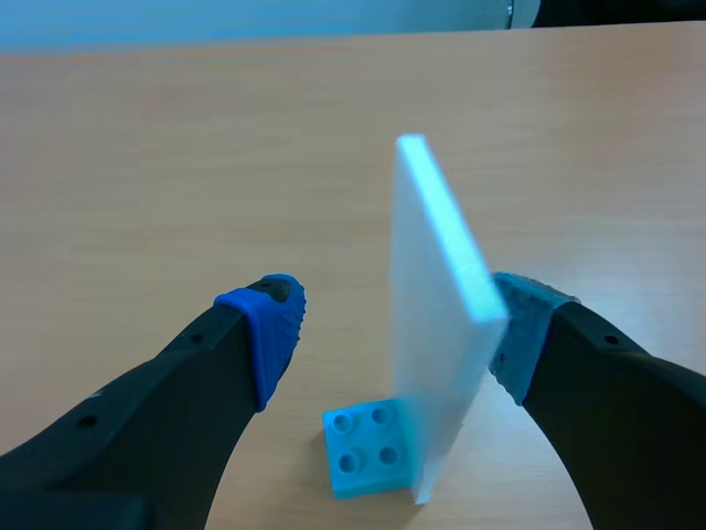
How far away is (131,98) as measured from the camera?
37.4cm

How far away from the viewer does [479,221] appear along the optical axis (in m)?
0.270

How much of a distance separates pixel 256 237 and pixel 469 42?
0.975ft

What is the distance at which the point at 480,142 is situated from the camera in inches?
12.49

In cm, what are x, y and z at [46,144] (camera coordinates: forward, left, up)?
(33.9, 24.4, 10.3)

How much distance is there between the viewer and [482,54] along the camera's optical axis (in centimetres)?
39.6

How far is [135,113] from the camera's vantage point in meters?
0.360

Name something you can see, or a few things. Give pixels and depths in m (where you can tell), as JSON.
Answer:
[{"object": "white rectangular card", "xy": [436, 298]}, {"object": "small light-blue studded brick", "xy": [364, 447], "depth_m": 0.170}]

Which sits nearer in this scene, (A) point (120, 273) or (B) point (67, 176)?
(A) point (120, 273)

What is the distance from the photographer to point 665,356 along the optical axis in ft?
0.694

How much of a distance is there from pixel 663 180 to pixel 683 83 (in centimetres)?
13.6

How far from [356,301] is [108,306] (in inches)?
5.47

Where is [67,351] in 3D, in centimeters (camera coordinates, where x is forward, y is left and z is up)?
(22.6, 15.2, -4.1)

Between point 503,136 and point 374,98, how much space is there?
11.0 centimetres

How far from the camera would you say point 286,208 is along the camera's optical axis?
0.283 metres

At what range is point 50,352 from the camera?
226 mm

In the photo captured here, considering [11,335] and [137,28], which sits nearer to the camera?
[11,335]

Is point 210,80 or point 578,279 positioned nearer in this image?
point 578,279
